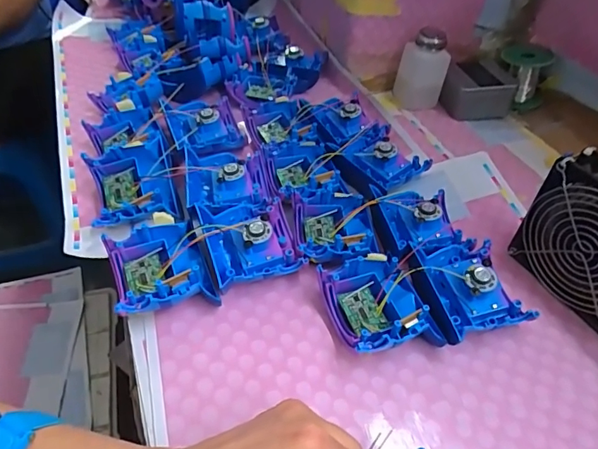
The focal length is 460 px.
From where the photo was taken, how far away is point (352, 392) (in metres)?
0.35

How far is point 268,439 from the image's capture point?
22.3 cm

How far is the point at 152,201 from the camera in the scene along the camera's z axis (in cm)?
43.4

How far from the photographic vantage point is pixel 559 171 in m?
0.39

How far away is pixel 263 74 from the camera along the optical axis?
0.62 meters

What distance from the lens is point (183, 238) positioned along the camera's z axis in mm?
400

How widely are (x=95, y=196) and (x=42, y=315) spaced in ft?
1.72

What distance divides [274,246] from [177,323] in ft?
0.34

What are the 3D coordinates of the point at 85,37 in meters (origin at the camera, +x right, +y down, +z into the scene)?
(-0.336, -0.294, 0.718)

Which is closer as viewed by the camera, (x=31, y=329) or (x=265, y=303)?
(x=265, y=303)

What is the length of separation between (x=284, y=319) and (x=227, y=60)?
1.248 ft

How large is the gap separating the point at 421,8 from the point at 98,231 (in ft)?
1.65

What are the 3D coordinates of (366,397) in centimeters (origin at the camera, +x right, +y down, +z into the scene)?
(5.1, 13.1, 34.6)

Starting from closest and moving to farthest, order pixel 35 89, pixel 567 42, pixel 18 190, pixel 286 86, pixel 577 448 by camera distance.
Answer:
pixel 577 448 < pixel 286 86 < pixel 567 42 < pixel 35 89 < pixel 18 190

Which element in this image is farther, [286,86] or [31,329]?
[31,329]

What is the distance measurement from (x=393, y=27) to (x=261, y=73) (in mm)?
190

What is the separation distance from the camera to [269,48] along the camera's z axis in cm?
69.9

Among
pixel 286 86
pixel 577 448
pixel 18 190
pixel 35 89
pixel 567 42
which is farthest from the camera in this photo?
pixel 18 190

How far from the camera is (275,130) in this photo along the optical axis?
56.1cm

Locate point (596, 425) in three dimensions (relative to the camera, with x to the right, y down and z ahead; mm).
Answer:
(222, 150, 341)

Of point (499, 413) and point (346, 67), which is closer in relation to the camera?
point (499, 413)

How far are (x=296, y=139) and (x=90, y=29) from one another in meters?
0.45

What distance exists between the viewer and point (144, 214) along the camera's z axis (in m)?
0.44
